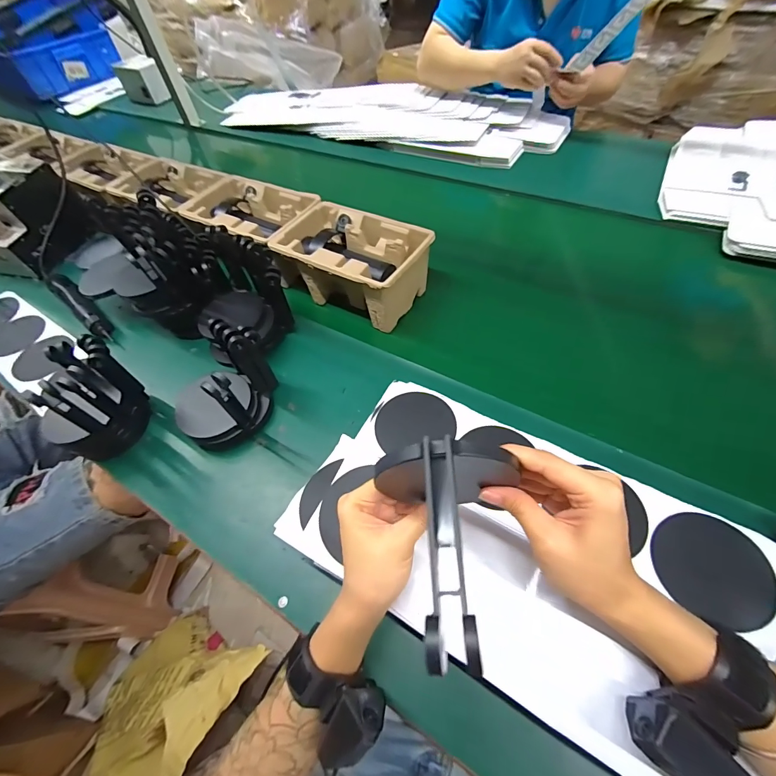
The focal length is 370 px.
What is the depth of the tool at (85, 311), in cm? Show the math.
Edges: (52, 274), (113, 341)
Physical size across the view ≈ 16.5 cm
Size in pixels = √((113 - 52)² + (341 - 274)²) = 91 px
Depth = focal length · physical size / size in pixels = 370 · 16.5 / 91 = 67.1 cm
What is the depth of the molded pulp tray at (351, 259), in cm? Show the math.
Edges: (267, 242), (425, 285)
Physical size across the view ≈ 27.0 cm
Size in pixels = √((425 - 267)² + (285 - 242)²) = 164 px
Depth = focal length · physical size / size in pixels = 370 · 27.0 / 164 = 60.9 cm
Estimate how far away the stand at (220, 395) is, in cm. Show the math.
Edges: (249, 328), (209, 450)
Physical size across the view ≈ 16.6 cm
Size in pixels = √((249 - 209)² + (450 - 328)²) = 128 px
Depth = focal length · physical size / size in pixels = 370 · 16.6 / 128 = 48.0 cm
